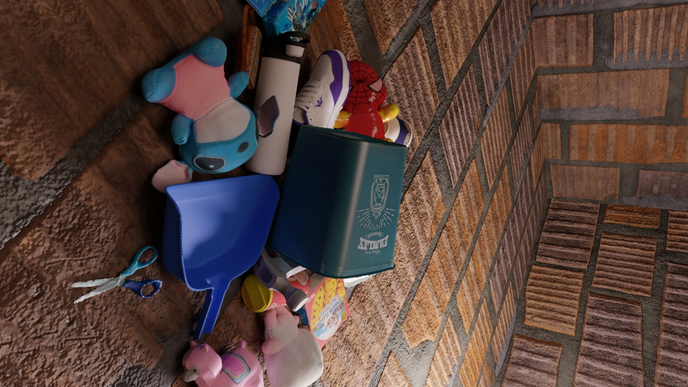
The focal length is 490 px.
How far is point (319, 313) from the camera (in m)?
1.039
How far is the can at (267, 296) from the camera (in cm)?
90.2
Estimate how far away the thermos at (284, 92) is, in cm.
81.0
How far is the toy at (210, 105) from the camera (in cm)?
70.4
